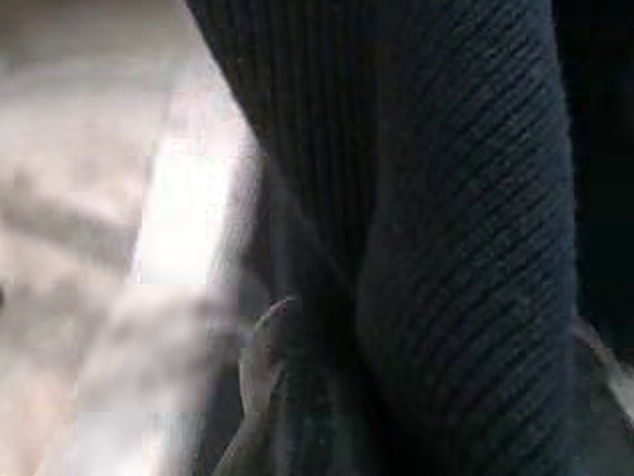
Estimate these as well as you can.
Distance of point (411,87) from the lens in cm?
6.2 cm
Need depth of point (75,203) from the camera. [cm]
107.2 cm
What's the 3D distance point (411,87) to point (25,445) in cm?
89.2 cm
If I'm looking through this camera, how far away is point (101,443) in cm?
86.1 cm
Range to point (335,433) in cm?
6.1 cm
closer one? point (415,149) / point (25,445)
point (415,149)
How long would a straight line from point (415,149) to point (75,203) be in cm?
106.2 cm
Please tell me the depth of point (355,7) as seen from the camera. [cm]
6.8 cm
